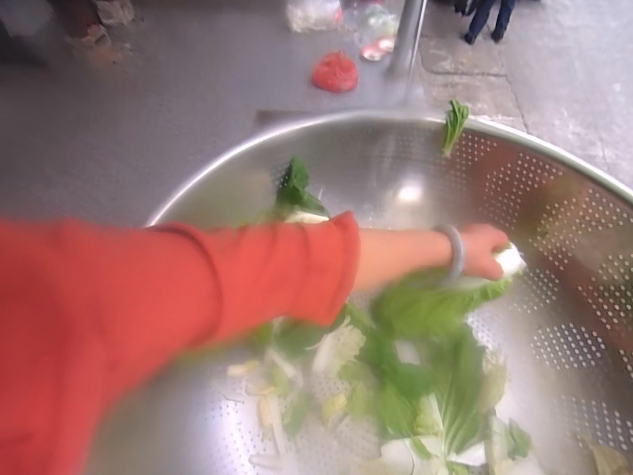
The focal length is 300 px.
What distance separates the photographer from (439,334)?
0.427 m

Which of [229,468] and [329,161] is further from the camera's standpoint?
[329,161]

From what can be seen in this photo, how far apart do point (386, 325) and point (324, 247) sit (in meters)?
0.227

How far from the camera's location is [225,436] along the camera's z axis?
35.9cm

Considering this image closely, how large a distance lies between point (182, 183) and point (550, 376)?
1.837 feet

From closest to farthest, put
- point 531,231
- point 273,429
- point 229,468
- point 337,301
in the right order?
1. point 337,301
2. point 229,468
3. point 273,429
4. point 531,231

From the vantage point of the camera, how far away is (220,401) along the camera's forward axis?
0.375m

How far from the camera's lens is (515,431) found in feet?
1.275

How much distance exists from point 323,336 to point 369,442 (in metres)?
0.140

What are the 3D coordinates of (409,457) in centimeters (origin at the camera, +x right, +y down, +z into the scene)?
(11.3, 26.6, 36.8)

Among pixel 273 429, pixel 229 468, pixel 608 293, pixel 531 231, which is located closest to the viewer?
pixel 229 468

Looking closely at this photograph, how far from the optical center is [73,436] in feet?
0.548

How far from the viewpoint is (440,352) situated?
16.55 inches

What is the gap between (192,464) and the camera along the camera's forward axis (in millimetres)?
320

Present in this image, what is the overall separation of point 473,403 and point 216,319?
36.3 cm

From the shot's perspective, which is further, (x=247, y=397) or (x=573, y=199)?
(x=573, y=199)

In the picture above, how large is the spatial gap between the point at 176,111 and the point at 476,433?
7.577 ft

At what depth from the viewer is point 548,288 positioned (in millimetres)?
473

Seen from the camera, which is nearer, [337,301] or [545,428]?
[337,301]

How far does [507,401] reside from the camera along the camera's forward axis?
0.426 meters

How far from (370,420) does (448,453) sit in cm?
9.7

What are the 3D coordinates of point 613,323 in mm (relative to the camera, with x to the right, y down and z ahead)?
(400, 116, 412)

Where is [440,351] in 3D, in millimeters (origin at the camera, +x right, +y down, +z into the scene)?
(172, 157, 421)
